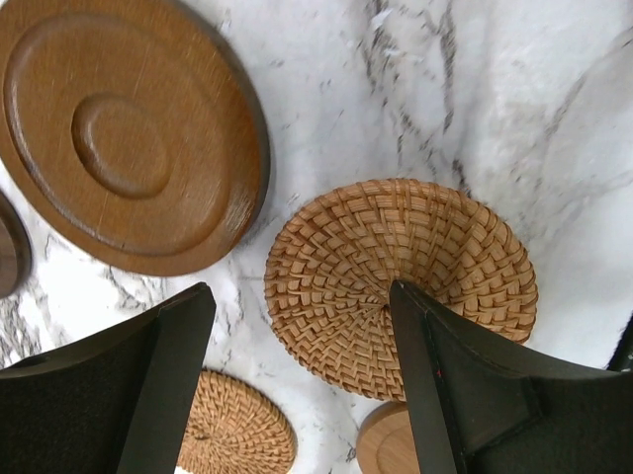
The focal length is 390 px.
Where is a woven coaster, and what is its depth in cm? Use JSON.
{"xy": [363, 236], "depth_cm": 14.2}
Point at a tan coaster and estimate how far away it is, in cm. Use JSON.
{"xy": [386, 446], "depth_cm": 19.5}
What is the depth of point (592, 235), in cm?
13.1
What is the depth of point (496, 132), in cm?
12.2
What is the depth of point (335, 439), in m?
0.212
